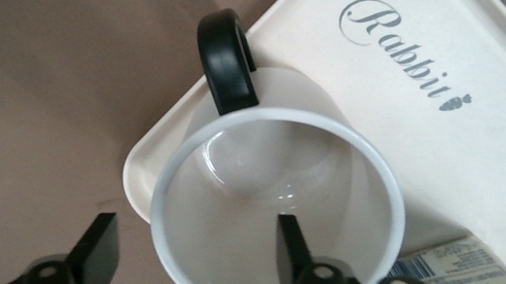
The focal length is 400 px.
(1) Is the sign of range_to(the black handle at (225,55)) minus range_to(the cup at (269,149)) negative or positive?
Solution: Negative.
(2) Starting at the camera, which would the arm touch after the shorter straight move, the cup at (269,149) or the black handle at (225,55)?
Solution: The black handle.
